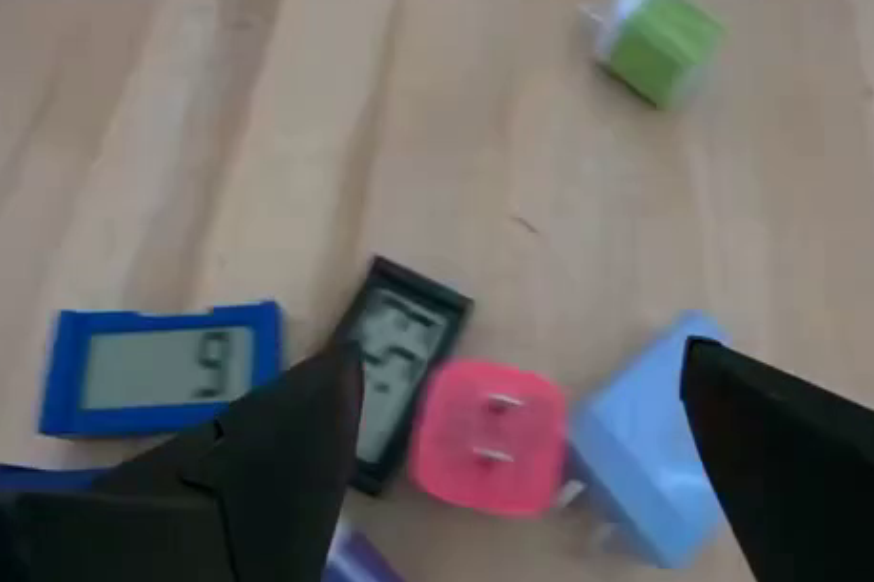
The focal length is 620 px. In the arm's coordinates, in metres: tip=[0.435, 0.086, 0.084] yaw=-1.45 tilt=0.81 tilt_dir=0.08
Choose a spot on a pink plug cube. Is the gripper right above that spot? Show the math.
Pink plug cube: pixel (493, 437)
Spot straight below the gripper: (498, 412)
Offset right in the image ≈ -0.001 m
Offset up in the image ≈ -0.006 m
Image right, in the arm's axes = (cos(yaw), sin(yaw)) = (cos(-1.45), sin(-1.45)) = (0.121, -0.993)
Image up, in the arm's axes = (-sin(yaw), cos(yaw)) = (0.993, 0.121)
Move = offset right × image right + offset up × image up = -0.001 × (0.121, -0.993) + (-0.006) × (0.993, 0.121) = (-0.006, 0.000) m
New position = tip + move = (0.435, 0.086) + (-0.006, 0.000) = (0.429, 0.086) m
Distance to move = √((-0.006)² + 0.000²) = 0.006 m
Lined up (within 0.02 m)? 0.006 < 0.02, so yes
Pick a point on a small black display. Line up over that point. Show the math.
Small black display: pixel (401, 357)
Spot straight below the gripper: (498, 412)
Offset right in the image ≈ -0.024 m
Offset up in the image ≈ 0.020 m
Image right, in the arm's axes = (cos(yaw), sin(yaw)) = (cos(-1.45), sin(-1.45)) = (0.121, -0.993)
Image up, in the arm's axes = (-sin(yaw), cos(yaw)) = (0.993, 0.121)
Move = offset right × image right + offset up × image up = -0.024 × (0.121, -0.993) + 0.020 × (0.993, 0.121) = (0.017, 0.026) m
New position = tip + move = (0.435, 0.086) + (0.017, 0.026) = (0.452, 0.112) m
Distance to move = √(0.017² + 0.026²) = 0.031 m
Lined up already (within 0.02 m)? 0.031 ≥ 0.02, so no
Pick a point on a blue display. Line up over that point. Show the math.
Blue display: pixel (163, 371)
Spot straight below the gripper: (498, 412)
Offset right in the image ≈ -0.089 m
Offset up in the image ≈ 0.015 m
Image right, in the arm's axes = (cos(yaw), sin(yaw)) = (cos(-1.45), sin(-1.45)) = (0.121, -0.993)
Image up, in the arm's axes = (-sin(yaw), cos(yaw)) = (0.993, 0.121)
Move = offset right × image right + offset up × image up = -0.089 × (0.121, -0.993) + 0.015 × (0.993, 0.121) = (0.004, 0.090) m
New position = tip + move = (0.435, 0.086) + (0.004, 0.090) = (0.439, 0.176) m
Distance to move = √(0.004² + 0.090²) = 0.090 m
Lined up already (within 0.02 m)? 0.090 ≥ 0.02, so no
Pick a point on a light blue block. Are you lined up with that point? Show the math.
Light blue block: pixel (659, 457)
Spot straight below the gripper: (498, 412)
Offset right in the image ≈ 0.043 m
Offset up in the image ≈ -0.007 m
Image right, in the arm's axes = (cos(yaw), sin(yaw)) = (cos(-1.45), sin(-1.45)) = (0.121, -0.993)
Image up, in the arm's axes = (-sin(yaw), cos(yaw)) = (0.993, 0.121)
Move = offset right × image right + offset up × image up = 0.043 × (0.121, -0.993) + (-0.007) × (0.993, 0.121) = (-0.002, -0.044) m
New position = tip + move = (0.435, 0.086) + (-0.002, -0.044) = (0.433, 0.042) m
Distance to move = √((-0.002)² + (-0.044)²) = 0.044 m
Lined up (within 0.02 m)? 0.044 ≥ 0.02, so no
